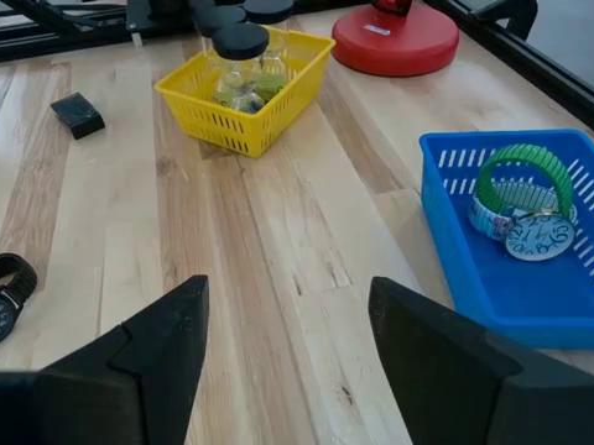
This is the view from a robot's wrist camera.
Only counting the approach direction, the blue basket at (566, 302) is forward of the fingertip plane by 0.126 m.
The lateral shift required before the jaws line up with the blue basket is 0.190 m right.
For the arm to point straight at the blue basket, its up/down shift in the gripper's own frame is 0.079 m down.
